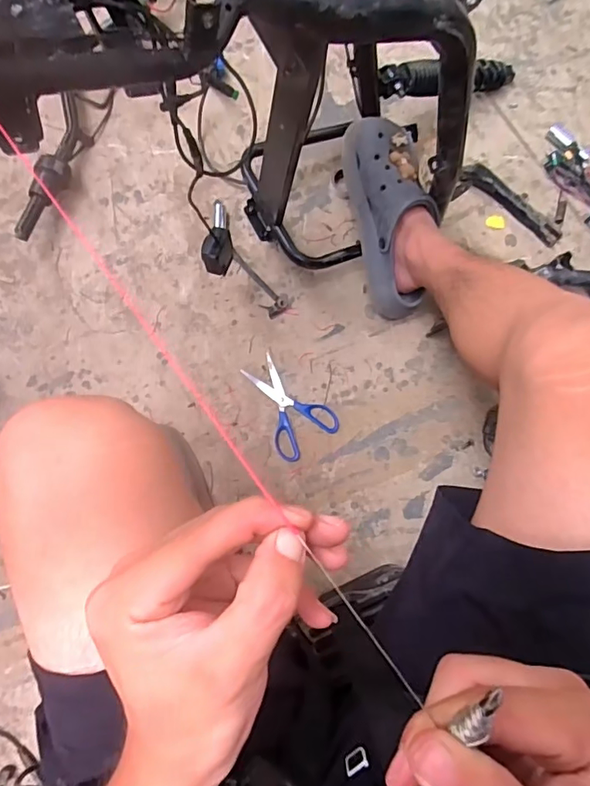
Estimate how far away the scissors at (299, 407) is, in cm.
74.4
